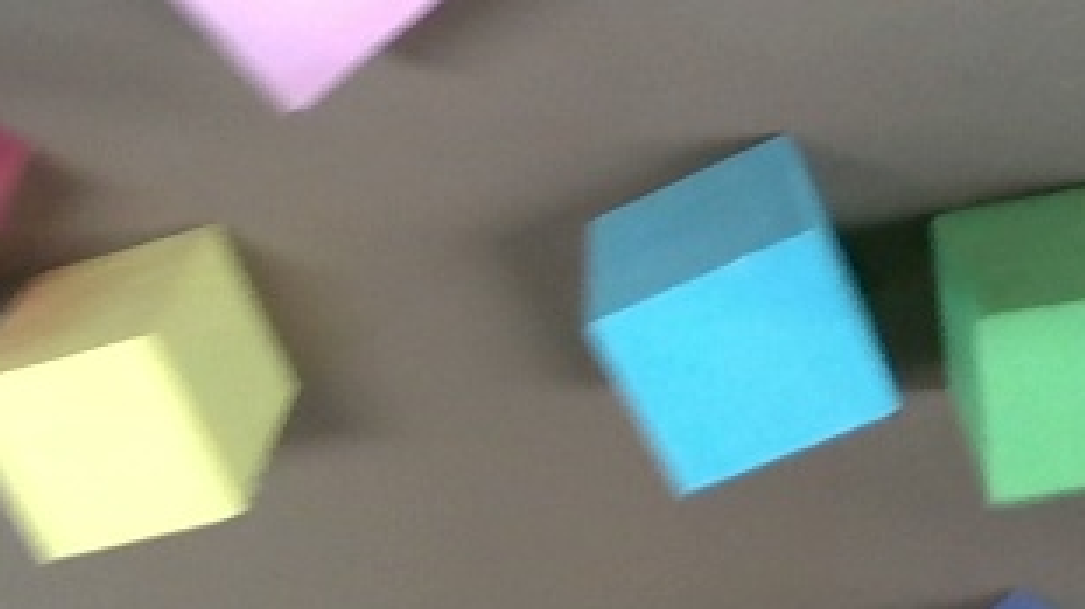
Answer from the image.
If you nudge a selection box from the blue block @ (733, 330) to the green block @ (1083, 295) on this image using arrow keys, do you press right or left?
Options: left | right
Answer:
right
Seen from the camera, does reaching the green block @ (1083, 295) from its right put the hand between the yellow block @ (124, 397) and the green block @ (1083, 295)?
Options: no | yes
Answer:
no
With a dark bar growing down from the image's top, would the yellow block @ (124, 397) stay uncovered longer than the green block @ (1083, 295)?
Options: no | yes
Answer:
yes
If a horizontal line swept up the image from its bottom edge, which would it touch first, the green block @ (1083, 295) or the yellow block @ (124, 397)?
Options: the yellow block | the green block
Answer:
the yellow block
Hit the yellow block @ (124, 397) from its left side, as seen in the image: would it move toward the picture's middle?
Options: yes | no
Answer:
yes
